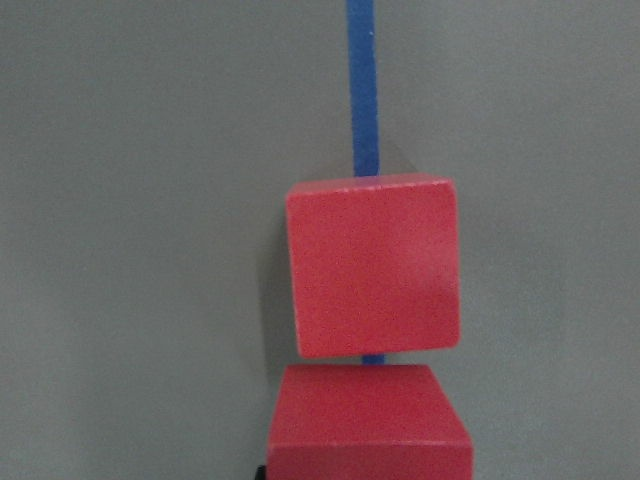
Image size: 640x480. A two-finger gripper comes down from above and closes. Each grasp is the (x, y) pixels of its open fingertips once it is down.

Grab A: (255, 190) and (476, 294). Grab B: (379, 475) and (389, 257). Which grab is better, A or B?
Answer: A

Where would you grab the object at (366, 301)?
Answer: [[267, 257], [468, 245]]

